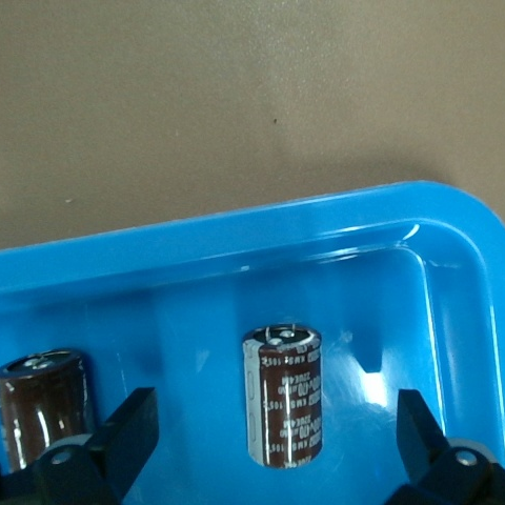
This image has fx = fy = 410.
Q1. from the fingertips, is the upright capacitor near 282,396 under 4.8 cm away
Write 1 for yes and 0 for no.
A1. 1

